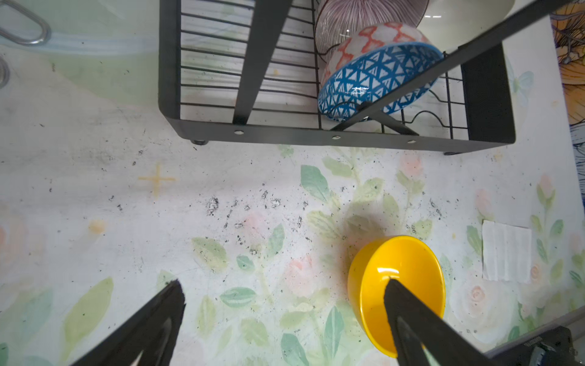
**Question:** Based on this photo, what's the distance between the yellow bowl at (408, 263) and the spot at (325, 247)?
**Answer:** 10.0cm

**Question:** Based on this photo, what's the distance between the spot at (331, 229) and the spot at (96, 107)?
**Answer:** 27.7cm

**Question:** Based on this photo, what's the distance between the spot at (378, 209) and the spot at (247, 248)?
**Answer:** 18.1cm

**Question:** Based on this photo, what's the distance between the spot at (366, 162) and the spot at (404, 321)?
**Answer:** 22.1cm

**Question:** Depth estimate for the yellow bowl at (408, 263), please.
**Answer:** 24.7cm

